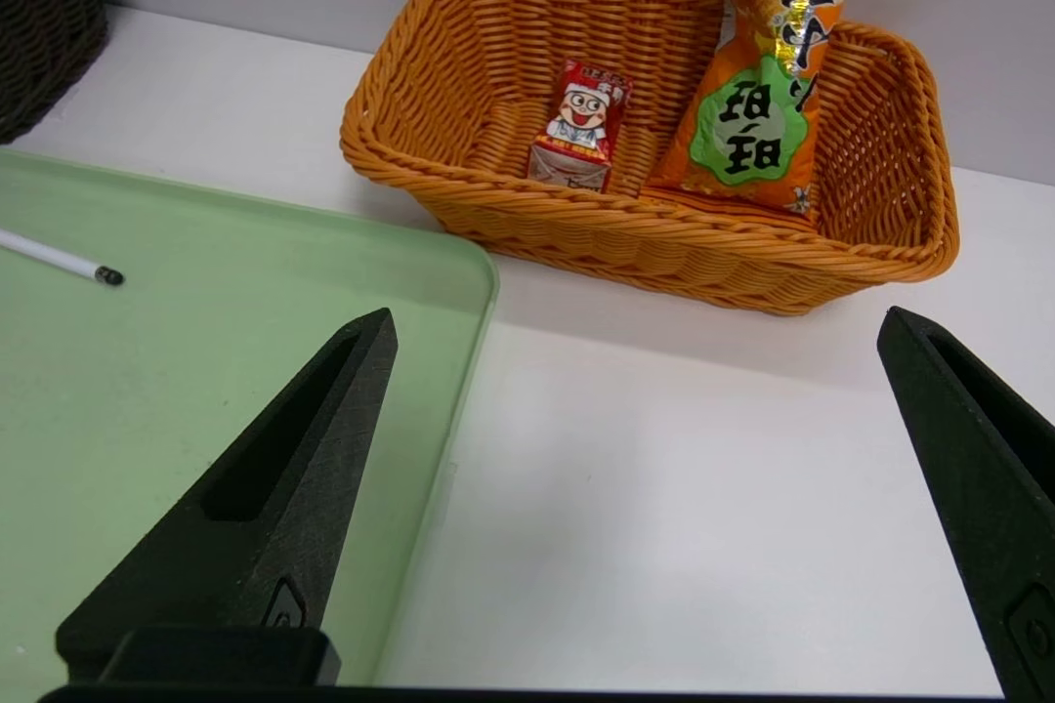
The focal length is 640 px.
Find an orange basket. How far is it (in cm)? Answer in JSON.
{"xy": [446, 108], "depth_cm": 37.9}
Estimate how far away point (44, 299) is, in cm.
32.9
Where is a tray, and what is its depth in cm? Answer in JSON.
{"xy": [112, 379], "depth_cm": 31.0}
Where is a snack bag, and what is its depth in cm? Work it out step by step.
Position in the image: (572, 147)
Opposite edges: (551, 119), (616, 136)
Size in the image = √((616 − 551)² + (136 − 119)²) = 67 px
True size ≈ 4.0 cm
Distance from the camera = focal length × true size / size in the image = 640 × 4.0 / 67 = 38.2 cm
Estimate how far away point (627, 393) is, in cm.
33.3
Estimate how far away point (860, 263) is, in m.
0.28
